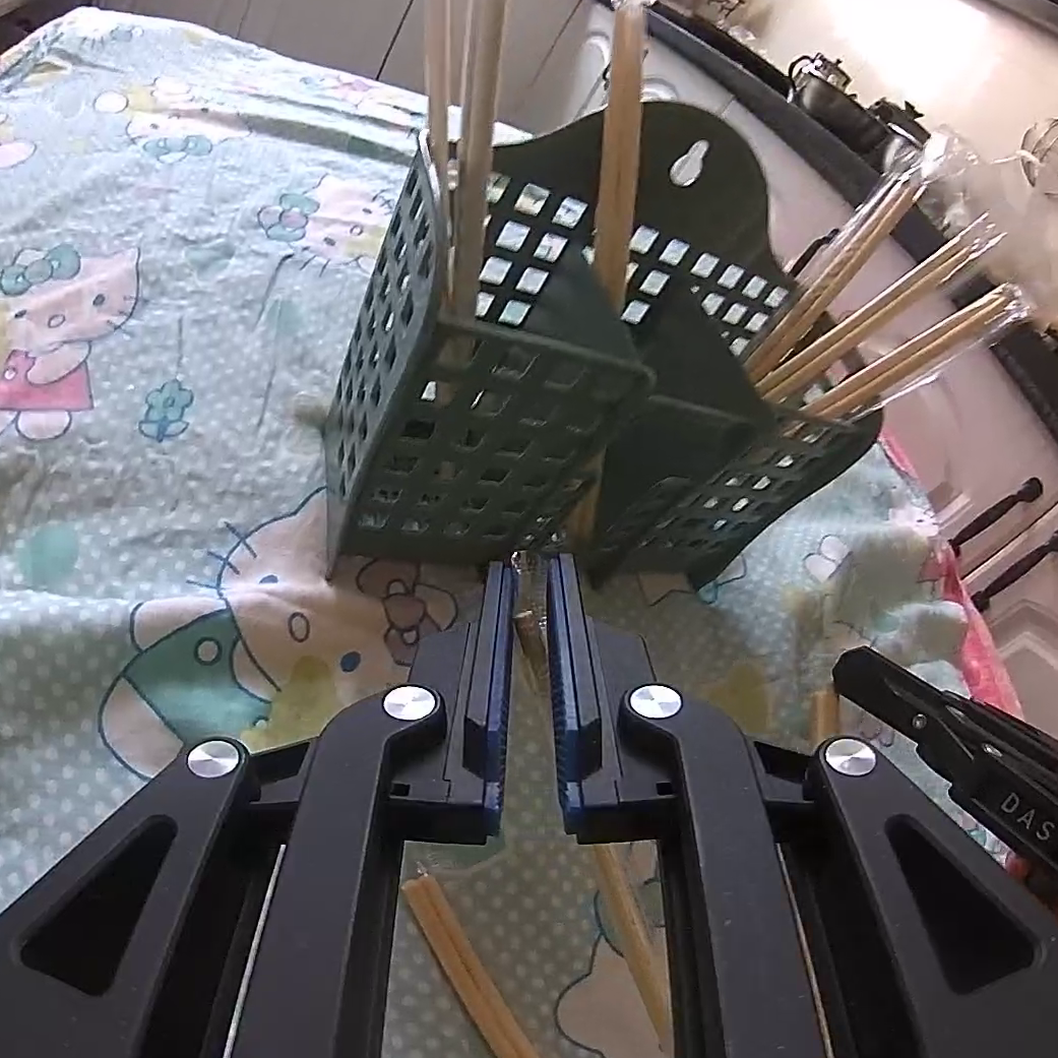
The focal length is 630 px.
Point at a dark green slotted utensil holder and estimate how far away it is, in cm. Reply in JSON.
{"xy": [467, 432], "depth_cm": 16.3}
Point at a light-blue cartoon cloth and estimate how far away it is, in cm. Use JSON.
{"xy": [14, 500], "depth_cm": 15.2}
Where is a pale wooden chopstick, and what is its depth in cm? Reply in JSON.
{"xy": [624, 909], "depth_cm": 15.8}
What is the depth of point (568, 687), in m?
0.082
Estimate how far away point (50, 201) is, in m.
0.231
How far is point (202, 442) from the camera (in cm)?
20.2
